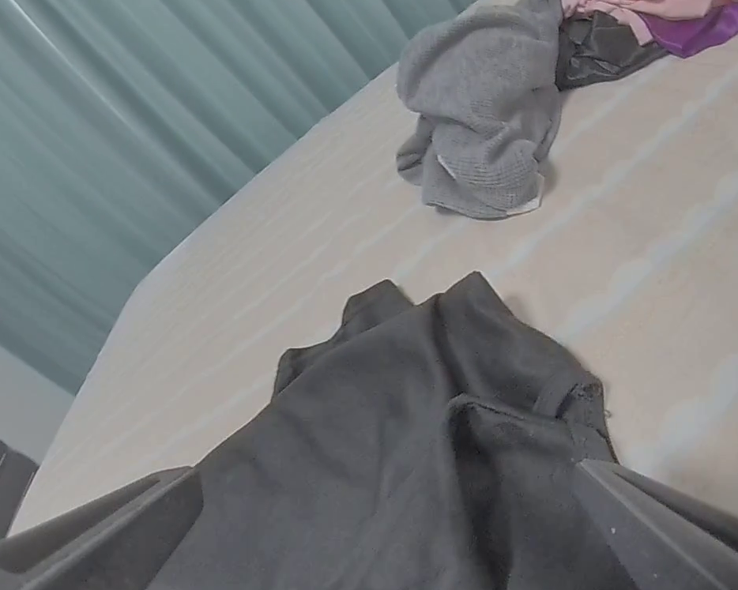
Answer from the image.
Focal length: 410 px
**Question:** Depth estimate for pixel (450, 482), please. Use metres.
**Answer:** 0.176

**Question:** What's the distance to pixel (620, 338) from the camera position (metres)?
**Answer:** 0.180

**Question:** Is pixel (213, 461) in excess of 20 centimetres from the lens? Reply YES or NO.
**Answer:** YES.

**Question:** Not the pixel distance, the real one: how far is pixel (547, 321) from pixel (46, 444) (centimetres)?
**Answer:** 267.6

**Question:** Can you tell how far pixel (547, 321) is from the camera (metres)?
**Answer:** 0.215

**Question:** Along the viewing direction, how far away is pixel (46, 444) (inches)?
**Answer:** 74.3

